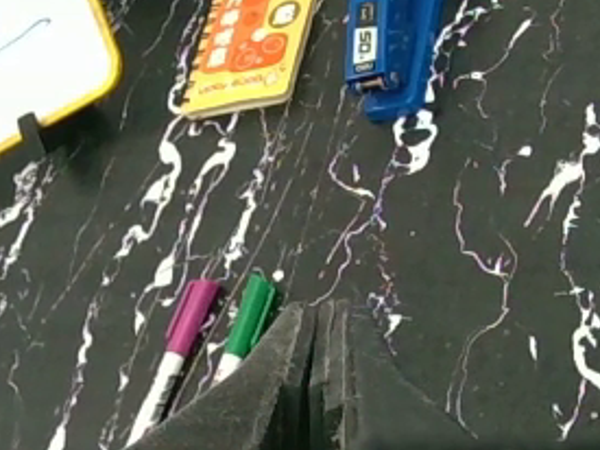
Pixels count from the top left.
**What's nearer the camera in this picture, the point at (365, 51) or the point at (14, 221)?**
The point at (365, 51)

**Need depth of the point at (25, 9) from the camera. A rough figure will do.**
23 inches

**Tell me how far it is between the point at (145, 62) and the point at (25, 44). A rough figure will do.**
3 inches

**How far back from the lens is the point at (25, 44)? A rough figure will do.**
23 inches

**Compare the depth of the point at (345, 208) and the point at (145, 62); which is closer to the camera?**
The point at (345, 208)

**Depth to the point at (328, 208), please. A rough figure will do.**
17 inches

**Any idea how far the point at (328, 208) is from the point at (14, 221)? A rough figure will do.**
10 inches

